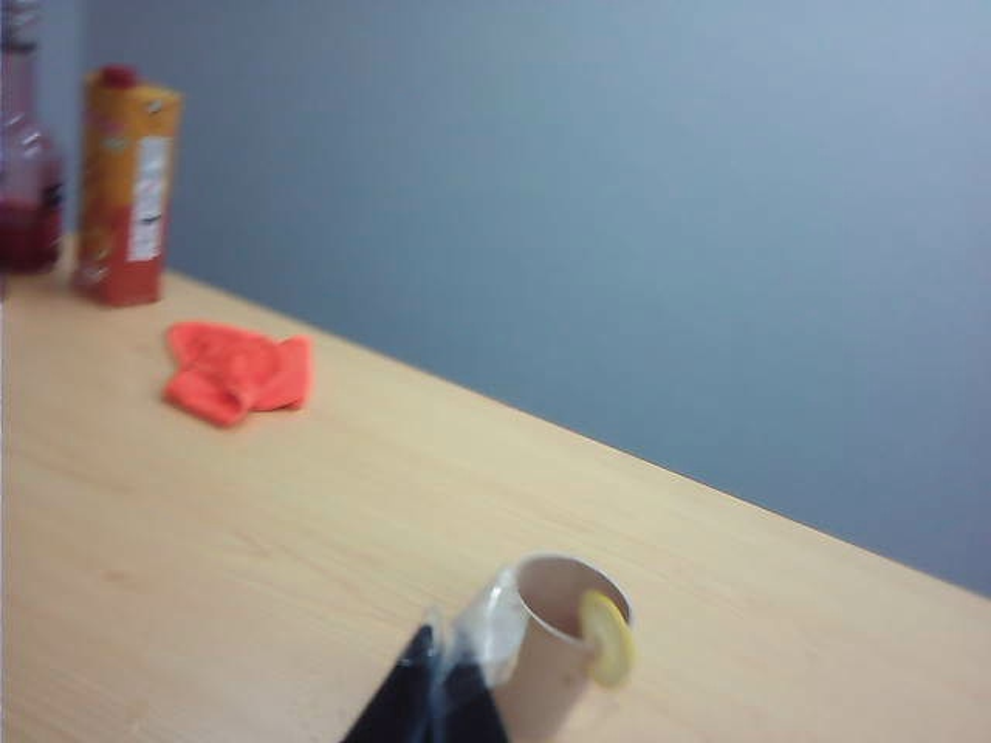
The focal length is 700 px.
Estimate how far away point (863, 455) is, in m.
1.46
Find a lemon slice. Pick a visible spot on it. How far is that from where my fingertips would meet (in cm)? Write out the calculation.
Where the fingertips would meet: at (440, 655), depth ≈ 9.5 cm
Lemon slice: at (606, 635), depth ≈ 38.8 cm
Forward = object depth - fingertip depth = 38.8 - 9.5 = 29.3 cm
Right of the fingertips ≈ 6.3 cm
Down from the fingertips ≈ 10.6 cm
Total distance = √(forward² + right² + down²) = √(29.3² + 6.3² + 10.6²) = 31.8 cm
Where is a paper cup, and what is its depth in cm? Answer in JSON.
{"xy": [545, 658], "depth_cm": 40.0}
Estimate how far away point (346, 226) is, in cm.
156.0
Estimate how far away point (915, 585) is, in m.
0.76
